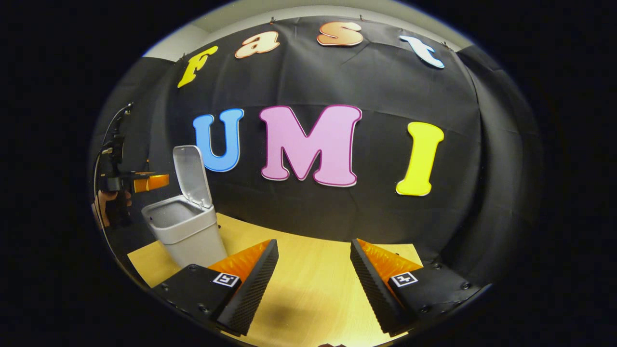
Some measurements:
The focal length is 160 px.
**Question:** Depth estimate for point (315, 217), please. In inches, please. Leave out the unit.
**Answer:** 23

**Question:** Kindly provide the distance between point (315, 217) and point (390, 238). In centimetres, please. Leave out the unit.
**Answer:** 36

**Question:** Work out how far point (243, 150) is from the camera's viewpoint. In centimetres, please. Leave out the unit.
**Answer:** 55

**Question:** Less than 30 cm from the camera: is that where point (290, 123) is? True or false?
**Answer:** False.

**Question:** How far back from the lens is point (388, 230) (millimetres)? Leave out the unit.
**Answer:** 548

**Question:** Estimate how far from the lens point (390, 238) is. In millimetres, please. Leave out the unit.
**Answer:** 563

